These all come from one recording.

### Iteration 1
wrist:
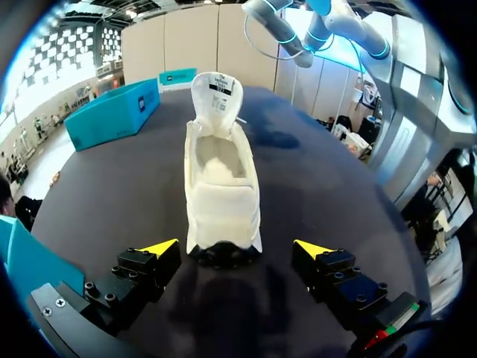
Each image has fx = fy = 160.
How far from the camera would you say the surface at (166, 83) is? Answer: 53.3in
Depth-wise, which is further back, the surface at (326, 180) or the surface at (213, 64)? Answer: the surface at (213, 64)
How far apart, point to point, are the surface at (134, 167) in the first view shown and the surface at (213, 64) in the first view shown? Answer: 83.2in

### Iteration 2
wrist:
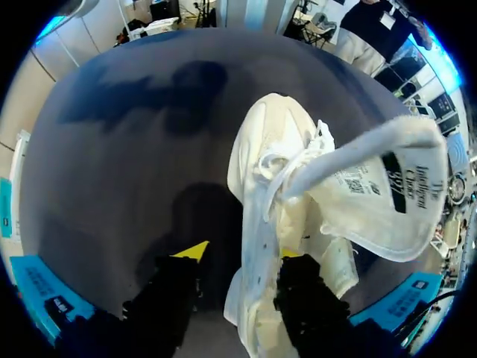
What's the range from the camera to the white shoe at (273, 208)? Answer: 3.4in
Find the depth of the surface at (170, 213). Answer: 6.7in
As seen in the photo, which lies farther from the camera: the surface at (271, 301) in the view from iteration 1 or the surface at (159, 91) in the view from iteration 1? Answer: the surface at (159, 91) in the view from iteration 1
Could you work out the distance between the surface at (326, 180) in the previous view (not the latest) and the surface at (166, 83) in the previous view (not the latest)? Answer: 70.9in
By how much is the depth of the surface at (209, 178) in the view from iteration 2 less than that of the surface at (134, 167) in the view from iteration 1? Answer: 4.3in
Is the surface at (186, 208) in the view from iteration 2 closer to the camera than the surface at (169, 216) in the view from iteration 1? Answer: yes
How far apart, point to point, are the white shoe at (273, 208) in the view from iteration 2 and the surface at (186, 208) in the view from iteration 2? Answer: 4.6in
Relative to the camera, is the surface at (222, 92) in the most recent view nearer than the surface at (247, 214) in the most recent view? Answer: no
